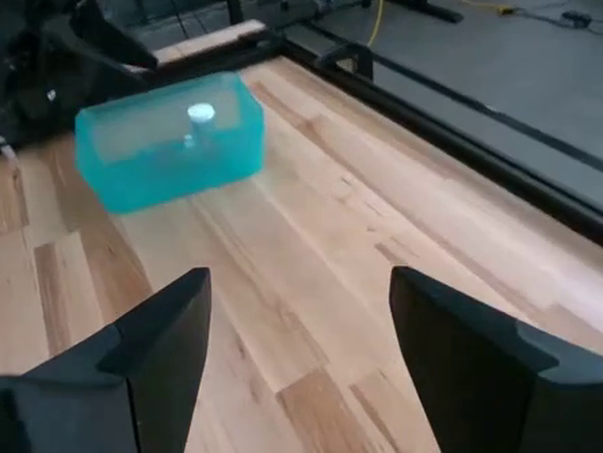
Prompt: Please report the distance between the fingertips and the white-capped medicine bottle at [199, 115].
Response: about 35.9 centimeters

